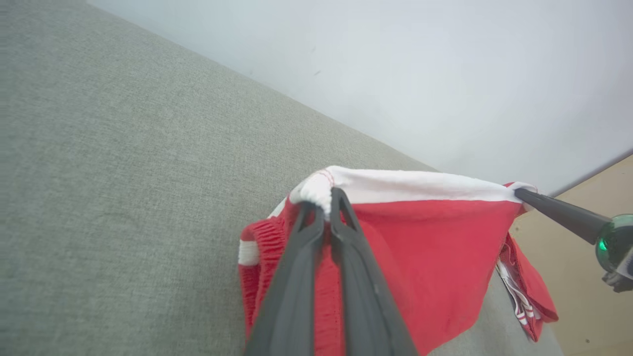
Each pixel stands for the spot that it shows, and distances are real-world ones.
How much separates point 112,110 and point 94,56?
7.0cm

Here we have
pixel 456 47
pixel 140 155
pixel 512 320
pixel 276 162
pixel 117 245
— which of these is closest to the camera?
pixel 117 245

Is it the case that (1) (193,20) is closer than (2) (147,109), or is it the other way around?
(2) (147,109)

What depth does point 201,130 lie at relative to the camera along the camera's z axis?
0.699ft

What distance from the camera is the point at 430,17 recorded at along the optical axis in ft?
1.524

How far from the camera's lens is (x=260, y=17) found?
0.424 meters

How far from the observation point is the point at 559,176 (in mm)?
992

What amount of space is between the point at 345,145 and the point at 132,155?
0.275 m

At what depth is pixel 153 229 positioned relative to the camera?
14.5cm

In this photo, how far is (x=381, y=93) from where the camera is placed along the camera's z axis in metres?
0.578

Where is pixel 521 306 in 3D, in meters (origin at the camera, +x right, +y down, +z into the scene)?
(0.328, 0.191, 0.365)

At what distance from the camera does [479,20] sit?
48.0cm

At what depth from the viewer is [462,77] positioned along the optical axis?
578 mm

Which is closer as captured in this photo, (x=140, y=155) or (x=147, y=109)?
(x=140, y=155)

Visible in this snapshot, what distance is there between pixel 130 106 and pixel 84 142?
5.1 centimetres

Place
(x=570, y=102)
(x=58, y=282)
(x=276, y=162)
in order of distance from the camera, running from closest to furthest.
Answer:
(x=58, y=282) → (x=276, y=162) → (x=570, y=102)

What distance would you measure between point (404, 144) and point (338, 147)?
436 millimetres

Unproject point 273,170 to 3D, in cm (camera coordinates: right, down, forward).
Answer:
(-4.2, -1.8, 23.6)

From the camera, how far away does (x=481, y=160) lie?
2.731 feet

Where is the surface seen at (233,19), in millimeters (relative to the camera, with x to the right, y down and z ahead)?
(-150, -304, 418)

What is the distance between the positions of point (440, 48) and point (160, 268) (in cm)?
63.4

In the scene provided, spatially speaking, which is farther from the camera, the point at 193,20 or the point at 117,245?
the point at 193,20

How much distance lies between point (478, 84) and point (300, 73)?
0.460 m
